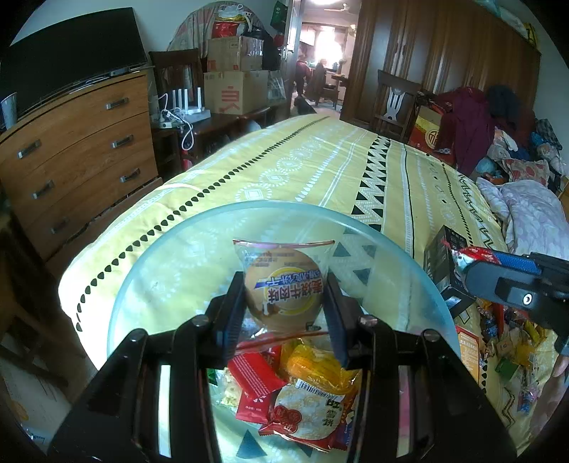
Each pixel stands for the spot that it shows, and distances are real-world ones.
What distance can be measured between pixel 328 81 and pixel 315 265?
454.8cm

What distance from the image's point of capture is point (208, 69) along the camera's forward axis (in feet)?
3.932

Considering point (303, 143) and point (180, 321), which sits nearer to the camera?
point (180, 321)

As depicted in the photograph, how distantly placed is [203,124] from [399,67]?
5.576 feet

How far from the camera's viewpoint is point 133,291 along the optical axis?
0.150 m

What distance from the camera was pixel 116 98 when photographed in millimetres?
576

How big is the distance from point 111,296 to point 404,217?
0.660 meters

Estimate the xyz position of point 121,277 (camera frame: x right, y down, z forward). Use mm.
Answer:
(-251, 81, 269)

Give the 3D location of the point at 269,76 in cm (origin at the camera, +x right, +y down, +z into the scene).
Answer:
(-9.3, -126.2, 152.9)

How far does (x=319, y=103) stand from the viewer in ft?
12.173

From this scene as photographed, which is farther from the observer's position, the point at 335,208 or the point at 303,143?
the point at 303,143

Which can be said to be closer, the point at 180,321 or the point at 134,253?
the point at 180,321

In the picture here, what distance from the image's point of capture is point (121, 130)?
67.8 cm

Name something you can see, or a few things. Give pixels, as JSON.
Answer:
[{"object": "glass plate", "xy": [170, 256]}, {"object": "clear-wrapped round biscuit packet", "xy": [284, 284]}]

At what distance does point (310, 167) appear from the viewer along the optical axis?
61.3 cm

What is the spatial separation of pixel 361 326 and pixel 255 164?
556mm

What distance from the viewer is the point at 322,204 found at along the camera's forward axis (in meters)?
0.490

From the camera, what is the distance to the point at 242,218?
275mm
